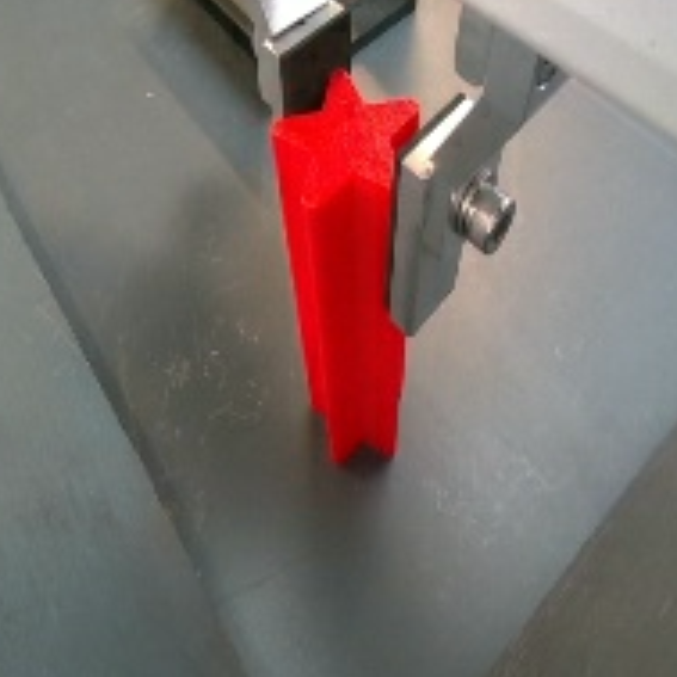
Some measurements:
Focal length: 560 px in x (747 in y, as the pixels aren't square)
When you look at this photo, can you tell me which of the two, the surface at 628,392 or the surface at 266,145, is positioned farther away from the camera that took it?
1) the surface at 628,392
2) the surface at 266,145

2) the surface at 266,145

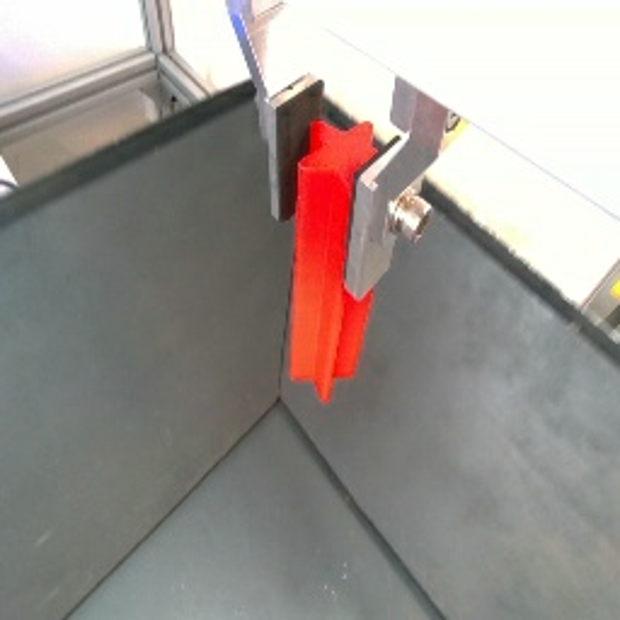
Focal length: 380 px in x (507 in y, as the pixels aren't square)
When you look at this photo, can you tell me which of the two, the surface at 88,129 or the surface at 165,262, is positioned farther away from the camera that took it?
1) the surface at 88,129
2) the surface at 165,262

1) the surface at 88,129

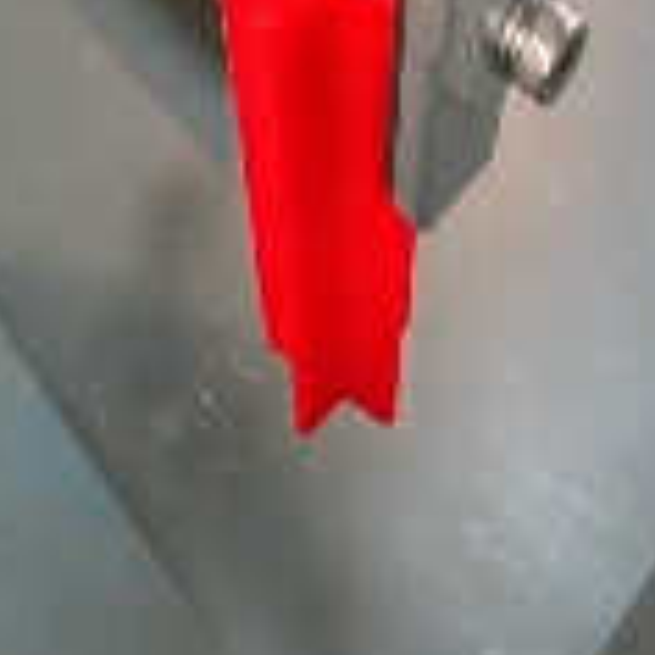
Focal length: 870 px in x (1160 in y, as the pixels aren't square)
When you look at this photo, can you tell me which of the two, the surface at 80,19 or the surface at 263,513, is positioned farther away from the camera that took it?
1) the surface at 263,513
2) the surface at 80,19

2) the surface at 80,19

